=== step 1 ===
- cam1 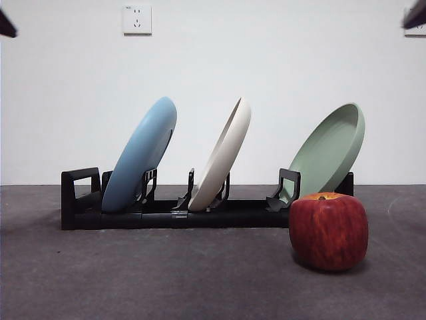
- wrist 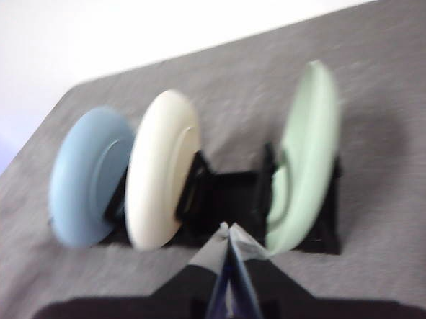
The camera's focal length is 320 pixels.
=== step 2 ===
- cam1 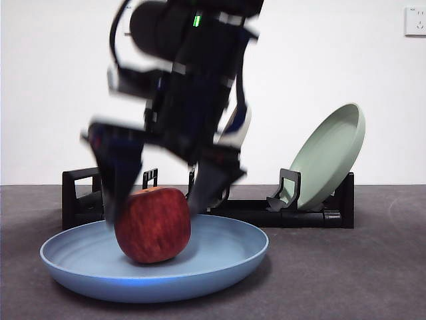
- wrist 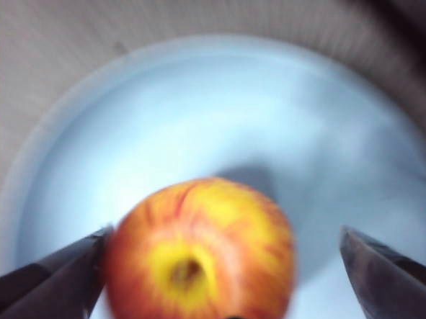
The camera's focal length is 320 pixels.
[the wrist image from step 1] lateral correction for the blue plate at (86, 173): left
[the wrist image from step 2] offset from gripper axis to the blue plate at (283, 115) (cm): 2.4 right and 4.2 up
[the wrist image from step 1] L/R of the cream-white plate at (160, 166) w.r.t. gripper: left
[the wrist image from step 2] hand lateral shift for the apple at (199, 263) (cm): 1.0 left
